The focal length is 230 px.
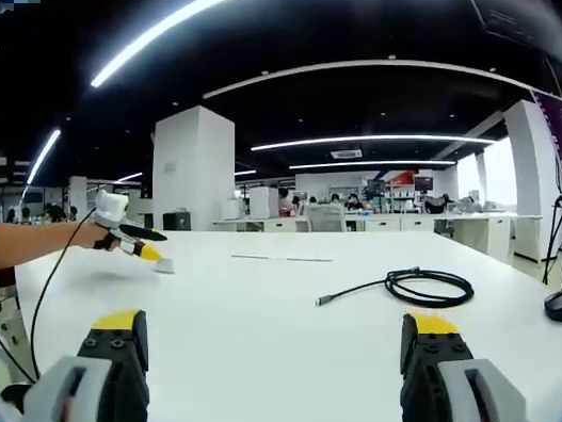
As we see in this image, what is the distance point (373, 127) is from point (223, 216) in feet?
12.014

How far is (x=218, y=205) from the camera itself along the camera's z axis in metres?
3.574

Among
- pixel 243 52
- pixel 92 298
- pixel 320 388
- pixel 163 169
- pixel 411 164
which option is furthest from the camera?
pixel 411 164

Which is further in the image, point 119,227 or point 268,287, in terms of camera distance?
point 119,227

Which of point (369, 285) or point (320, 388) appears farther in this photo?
point (369, 285)

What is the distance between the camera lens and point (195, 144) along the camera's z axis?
3195mm

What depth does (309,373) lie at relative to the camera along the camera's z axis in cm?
15.3

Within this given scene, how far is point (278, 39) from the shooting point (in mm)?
2018

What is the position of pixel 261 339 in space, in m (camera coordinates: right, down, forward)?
(-0.020, 0.138, 0.213)

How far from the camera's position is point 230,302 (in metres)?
0.316

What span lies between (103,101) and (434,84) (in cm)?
518.1

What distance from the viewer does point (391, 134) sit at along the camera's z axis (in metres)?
4.571

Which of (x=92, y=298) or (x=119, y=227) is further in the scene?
(x=119, y=227)

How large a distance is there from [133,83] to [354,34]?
2923mm

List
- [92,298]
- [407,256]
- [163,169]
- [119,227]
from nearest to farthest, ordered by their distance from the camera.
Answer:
[92,298]
[119,227]
[407,256]
[163,169]

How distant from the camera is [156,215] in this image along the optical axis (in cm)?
343.0

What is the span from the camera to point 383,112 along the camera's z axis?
3721mm

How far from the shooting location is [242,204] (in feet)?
10.345

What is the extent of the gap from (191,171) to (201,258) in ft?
9.533

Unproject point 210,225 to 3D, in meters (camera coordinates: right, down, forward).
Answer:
(-1.091, 0.220, 3.377)

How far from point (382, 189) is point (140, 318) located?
615.7 centimetres

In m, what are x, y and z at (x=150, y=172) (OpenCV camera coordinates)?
(-2.385, -0.739, 3.610)

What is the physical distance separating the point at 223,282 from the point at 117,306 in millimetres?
208
